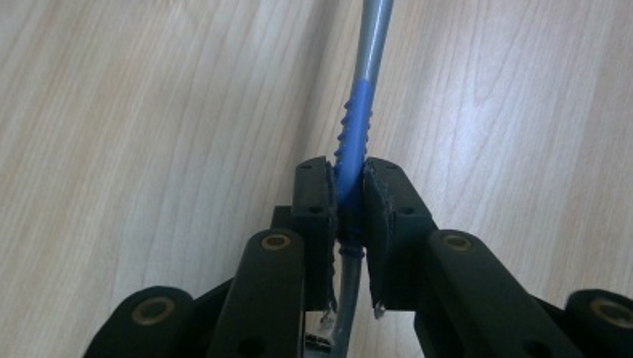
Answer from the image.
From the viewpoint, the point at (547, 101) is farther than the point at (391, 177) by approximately six centimetres.
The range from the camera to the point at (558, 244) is fifteen centimetres.
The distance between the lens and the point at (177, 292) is six centimetres.
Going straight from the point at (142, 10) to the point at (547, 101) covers nineteen centimetres.
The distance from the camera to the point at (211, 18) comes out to sixteen centimetres.
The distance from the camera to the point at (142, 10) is sixteen centimetres.
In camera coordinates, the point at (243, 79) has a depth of sixteen centimetres.
